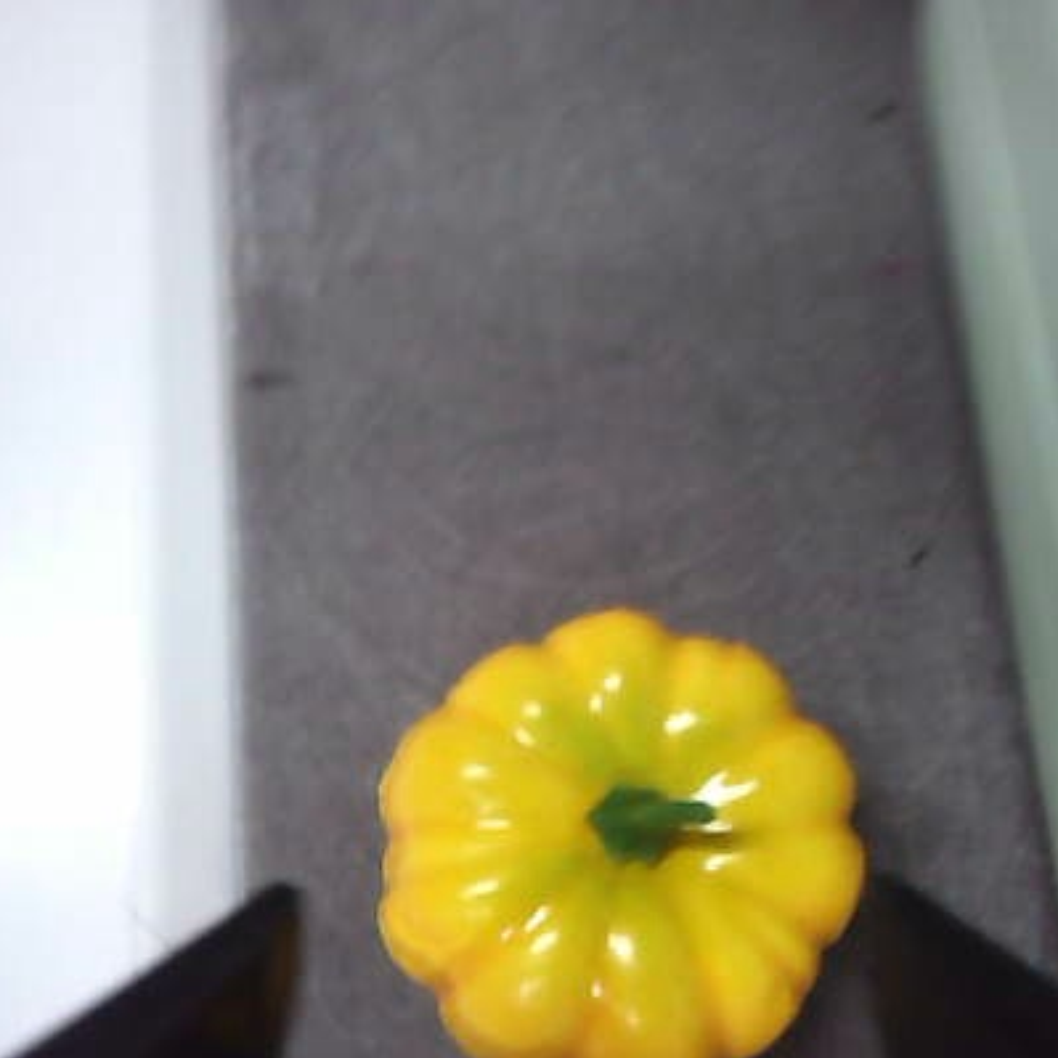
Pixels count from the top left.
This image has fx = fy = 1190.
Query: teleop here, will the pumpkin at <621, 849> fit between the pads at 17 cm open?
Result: yep
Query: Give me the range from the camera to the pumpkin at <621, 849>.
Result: ~18.2 cm
